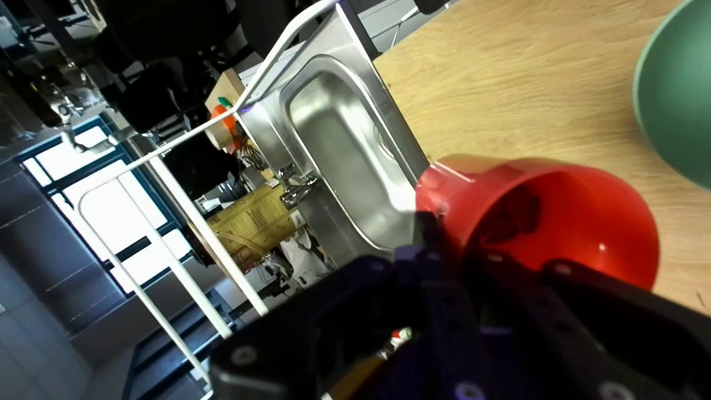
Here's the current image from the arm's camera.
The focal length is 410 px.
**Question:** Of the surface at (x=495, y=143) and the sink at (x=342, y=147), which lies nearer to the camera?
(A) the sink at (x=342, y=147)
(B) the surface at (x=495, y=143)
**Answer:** B

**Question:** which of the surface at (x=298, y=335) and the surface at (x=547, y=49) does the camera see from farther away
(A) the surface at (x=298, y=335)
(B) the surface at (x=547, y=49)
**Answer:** B

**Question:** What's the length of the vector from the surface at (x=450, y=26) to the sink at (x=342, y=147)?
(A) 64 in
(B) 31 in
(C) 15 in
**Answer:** C

